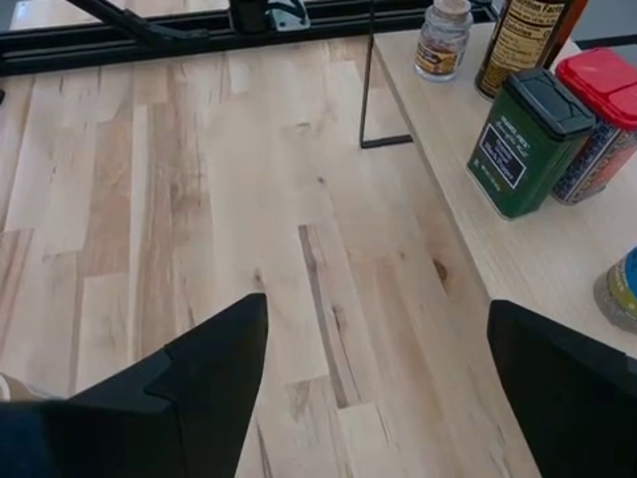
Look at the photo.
Q: is the camera less than 15 inches away from point (x=291, y=154)
A: no
Q: Can you see whether point (x=585, y=194) or point (x=425, y=445) is farther from the camera?
A: point (x=425, y=445)
Q: Measure the straight-line distance from point (x=270, y=100) to point (x=372, y=231). Roughly is fine. Say it as you would aloud.
A: ten inches
Q: Depth comparison between point (x=239, y=25) and point (x=372, y=429): which is farther?
A: point (x=239, y=25)
Q: How far does the camera sit from point (x=372, y=231)? Roughly is fine. Say it as you would aloud.
A: nineteen inches
Q: What distance separates point (x=239, y=25) from point (x=585, y=194)? Roughly is fine. Say it as you would aloud.
A: twenty-one inches
Q: How much distance separates the camera from point (x=270, y=100)? Roughly is fine. Say it as you would aloud.
A: twenty-three inches
Q: Calculate the distance from point (x=425, y=445) to point (x=291, y=154). Roughly is fine. Say it as you would aloud.
A: fourteen inches
